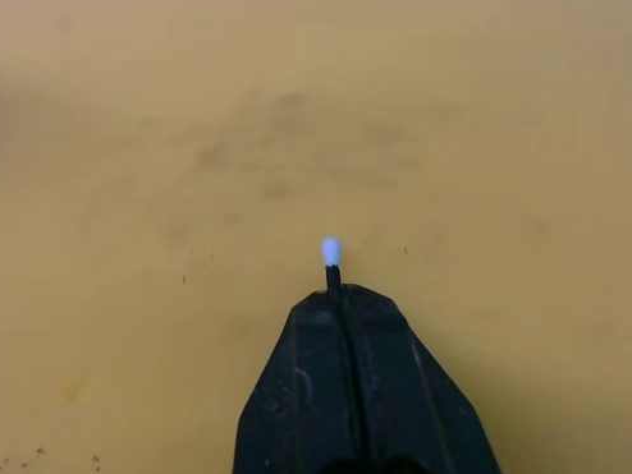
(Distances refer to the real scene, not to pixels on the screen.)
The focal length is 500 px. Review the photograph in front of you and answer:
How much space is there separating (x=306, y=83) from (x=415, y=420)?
0.371 feet

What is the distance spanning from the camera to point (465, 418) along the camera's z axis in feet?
0.214

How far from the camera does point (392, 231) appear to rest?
11.7cm

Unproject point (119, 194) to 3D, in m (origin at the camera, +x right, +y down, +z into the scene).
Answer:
(-0.050, -0.011, 0.126)

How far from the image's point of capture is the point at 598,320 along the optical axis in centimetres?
10.0

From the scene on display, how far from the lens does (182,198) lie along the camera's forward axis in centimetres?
12.5

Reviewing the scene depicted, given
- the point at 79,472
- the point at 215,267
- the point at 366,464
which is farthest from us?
the point at 215,267

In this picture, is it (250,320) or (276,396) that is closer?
(276,396)

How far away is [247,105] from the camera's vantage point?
14.5 centimetres

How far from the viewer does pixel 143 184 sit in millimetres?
128

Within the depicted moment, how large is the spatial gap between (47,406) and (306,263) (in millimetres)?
59

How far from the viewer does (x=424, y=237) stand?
0.116 m

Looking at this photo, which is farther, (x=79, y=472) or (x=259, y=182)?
(x=259, y=182)

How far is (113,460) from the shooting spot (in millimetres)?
85

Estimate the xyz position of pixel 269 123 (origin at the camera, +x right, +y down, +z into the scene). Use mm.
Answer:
(-13, -32, 141)

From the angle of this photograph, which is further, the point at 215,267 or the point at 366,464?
the point at 215,267

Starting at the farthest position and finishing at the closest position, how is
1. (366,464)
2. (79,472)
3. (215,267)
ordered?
(215,267)
(79,472)
(366,464)

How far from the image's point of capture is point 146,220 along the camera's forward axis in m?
0.121

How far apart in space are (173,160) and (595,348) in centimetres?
10.7

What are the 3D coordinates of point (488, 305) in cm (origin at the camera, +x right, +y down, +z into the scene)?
(3.5, 1.4, 10.3)

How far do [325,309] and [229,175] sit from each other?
0.192 feet

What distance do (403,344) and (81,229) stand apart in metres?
0.085

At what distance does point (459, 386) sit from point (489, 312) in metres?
0.019
